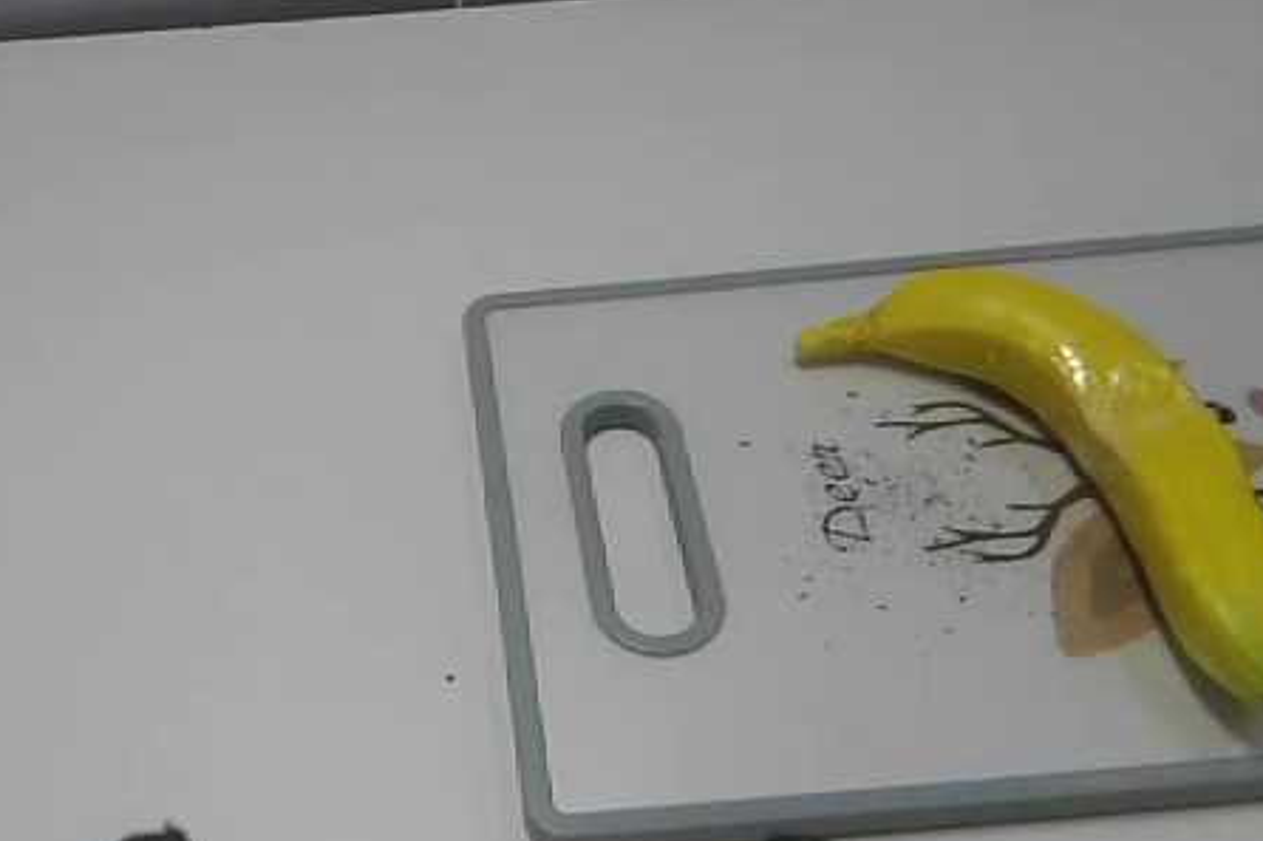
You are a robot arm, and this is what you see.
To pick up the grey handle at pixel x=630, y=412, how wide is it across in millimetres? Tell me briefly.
About 41 millimetres.

